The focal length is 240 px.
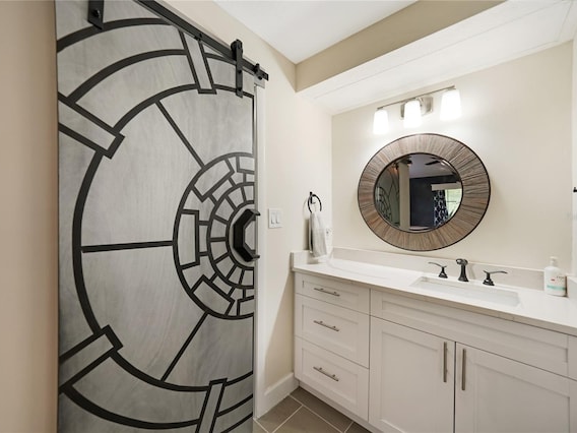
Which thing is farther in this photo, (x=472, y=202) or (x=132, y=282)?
(x=472, y=202)

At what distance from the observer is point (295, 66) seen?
1.83 meters

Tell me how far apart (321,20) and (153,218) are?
1.46 m

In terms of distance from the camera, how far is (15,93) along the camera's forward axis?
72cm

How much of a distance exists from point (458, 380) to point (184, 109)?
174 cm

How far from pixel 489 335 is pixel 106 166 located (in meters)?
1.68

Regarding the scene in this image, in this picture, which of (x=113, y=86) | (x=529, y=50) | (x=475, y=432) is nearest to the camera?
(x=113, y=86)

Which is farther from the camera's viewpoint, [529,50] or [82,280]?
[529,50]

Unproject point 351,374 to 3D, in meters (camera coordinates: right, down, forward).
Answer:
(0.37, 0.94, 1.47)

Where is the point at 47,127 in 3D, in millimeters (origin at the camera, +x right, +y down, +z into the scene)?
(-811, -298, 778)

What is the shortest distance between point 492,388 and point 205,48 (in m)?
2.00

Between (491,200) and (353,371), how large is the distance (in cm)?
133

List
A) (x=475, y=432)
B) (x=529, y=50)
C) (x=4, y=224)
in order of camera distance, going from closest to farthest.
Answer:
(x=4, y=224), (x=475, y=432), (x=529, y=50)

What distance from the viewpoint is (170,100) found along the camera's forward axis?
1.03 metres

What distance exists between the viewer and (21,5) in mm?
733

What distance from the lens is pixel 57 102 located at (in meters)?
0.76

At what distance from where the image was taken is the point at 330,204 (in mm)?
2187

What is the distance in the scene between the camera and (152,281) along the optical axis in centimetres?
99

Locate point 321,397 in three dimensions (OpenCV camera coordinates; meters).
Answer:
(0.21, 1.21, 1.64)

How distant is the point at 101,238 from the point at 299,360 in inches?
58.3

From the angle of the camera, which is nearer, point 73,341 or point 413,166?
point 73,341

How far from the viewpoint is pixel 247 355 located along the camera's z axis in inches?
54.7

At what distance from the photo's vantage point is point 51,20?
31.1 inches
